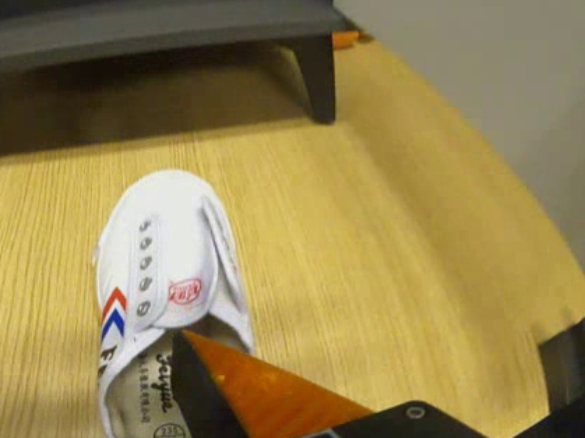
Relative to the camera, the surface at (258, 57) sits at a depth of 51 cm.
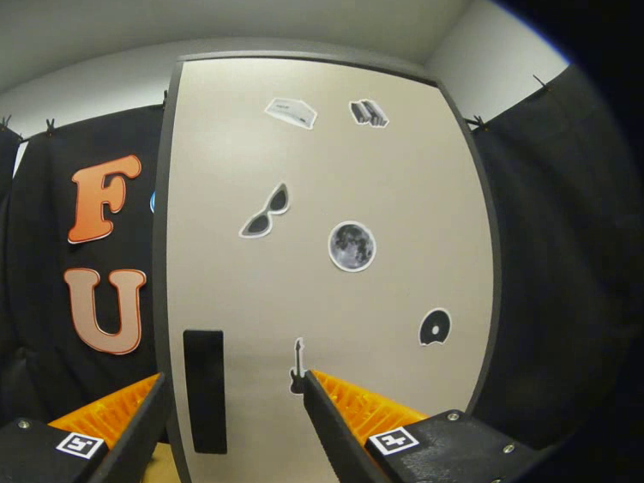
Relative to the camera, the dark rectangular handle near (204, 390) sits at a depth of 25 cm.
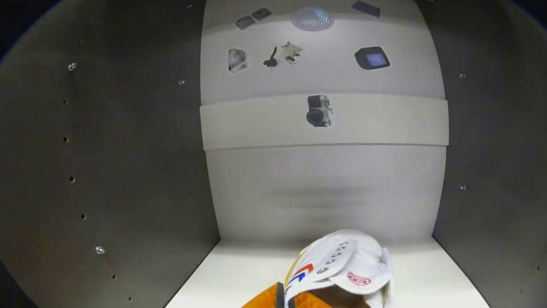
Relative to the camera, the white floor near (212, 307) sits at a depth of 16 cm.
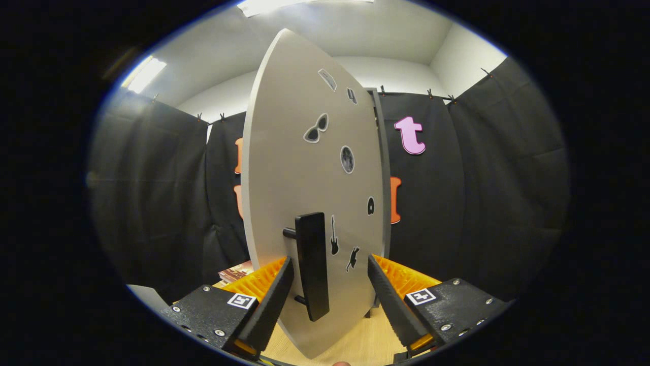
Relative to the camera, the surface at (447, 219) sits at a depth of 86 cm.
